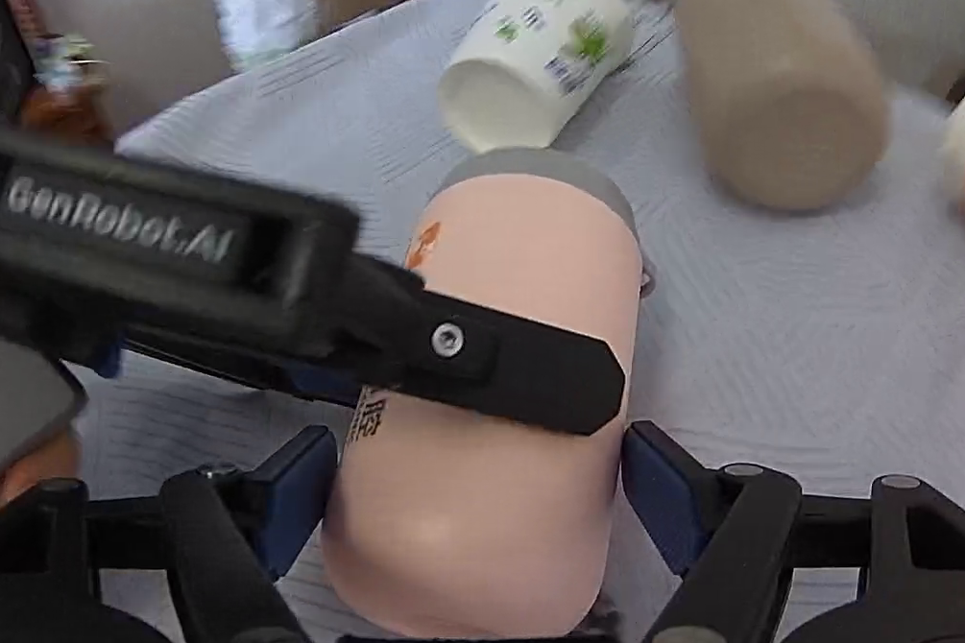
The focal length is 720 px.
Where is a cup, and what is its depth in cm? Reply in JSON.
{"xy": [549, 35], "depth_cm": 27.7}
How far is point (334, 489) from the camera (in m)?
0.123
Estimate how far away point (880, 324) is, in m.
0.214
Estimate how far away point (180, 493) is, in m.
0.086
